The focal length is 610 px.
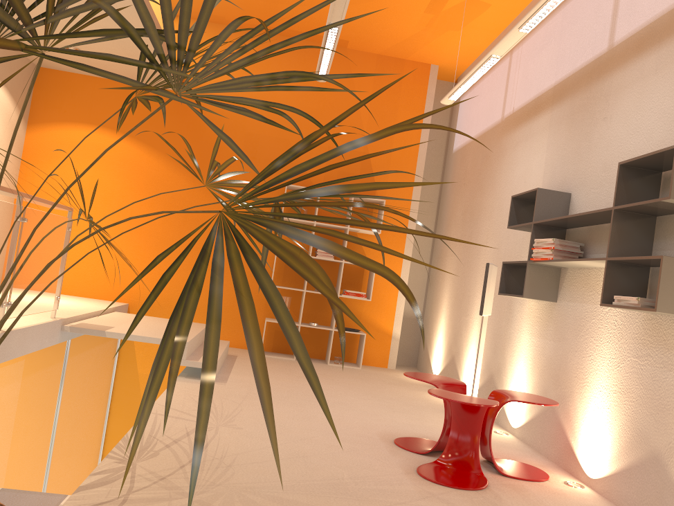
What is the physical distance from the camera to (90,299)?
710 cm

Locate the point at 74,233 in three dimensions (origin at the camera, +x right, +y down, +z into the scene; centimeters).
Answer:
(-308, -23, 723)

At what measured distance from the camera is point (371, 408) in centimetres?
498

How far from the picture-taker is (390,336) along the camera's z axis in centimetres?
758

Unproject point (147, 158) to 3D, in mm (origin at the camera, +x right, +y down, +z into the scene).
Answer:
(-2264, -1130, 7338)

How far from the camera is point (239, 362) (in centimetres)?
634

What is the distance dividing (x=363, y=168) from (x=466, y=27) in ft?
6.64

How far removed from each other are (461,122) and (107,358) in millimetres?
4987

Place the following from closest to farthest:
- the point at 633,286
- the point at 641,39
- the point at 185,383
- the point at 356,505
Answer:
the point at 356,505 → the point at 633,286 → the point at 641,39 → the point at 185,383

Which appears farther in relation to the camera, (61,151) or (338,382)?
(61,151)

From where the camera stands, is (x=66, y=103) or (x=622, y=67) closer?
(x=622, y=67)

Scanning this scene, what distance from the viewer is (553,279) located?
14.3 ft

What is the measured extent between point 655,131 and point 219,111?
206 inches

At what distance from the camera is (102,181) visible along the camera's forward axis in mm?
7275

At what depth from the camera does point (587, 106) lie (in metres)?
4.33

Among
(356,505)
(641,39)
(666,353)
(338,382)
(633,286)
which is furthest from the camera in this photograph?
(338,382)

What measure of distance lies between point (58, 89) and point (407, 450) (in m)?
5.97

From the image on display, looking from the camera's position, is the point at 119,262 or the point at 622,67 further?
the point at 119,262

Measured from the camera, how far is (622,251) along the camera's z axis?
3.31 metres

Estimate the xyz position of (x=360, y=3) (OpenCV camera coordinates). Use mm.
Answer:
(248, -2581, 6363)

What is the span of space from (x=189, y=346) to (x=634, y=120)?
377 centimetres

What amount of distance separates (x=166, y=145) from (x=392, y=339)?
3605mm

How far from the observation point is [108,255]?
23.8ft
